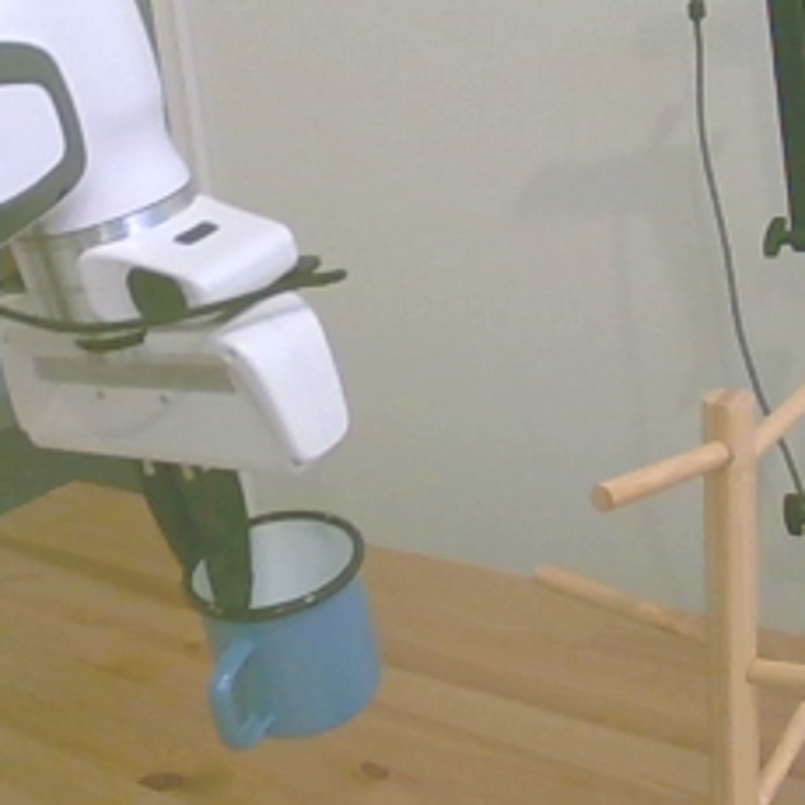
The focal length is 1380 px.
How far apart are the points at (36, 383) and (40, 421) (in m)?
0.024
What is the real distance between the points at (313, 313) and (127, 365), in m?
0.102
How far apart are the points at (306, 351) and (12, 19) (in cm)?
18.2
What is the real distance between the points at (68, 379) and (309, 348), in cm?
14.8
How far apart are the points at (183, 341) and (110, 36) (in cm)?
13.2
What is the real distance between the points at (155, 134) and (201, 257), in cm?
6.4
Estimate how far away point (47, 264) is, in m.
0.603
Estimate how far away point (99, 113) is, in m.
0.578
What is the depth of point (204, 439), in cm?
62.4
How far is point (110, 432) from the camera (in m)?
0.671
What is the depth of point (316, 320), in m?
0.594
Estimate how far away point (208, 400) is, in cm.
61.2
